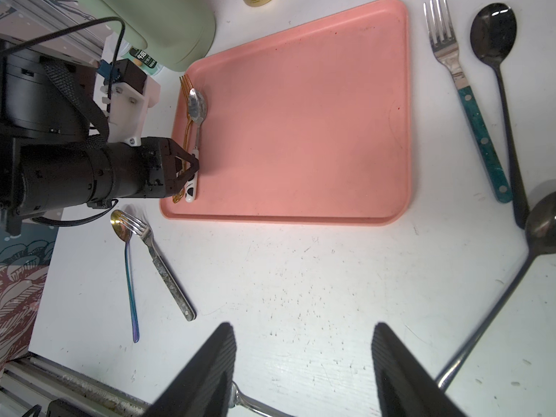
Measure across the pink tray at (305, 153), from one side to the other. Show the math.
Actual span ~ 27.3 cm
Opposite edges: (285, 30), (285, 222)
Span in the image = 222 - 30 = 192 px
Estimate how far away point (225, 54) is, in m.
0.421
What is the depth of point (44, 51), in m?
0.173
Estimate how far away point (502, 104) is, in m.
0.241
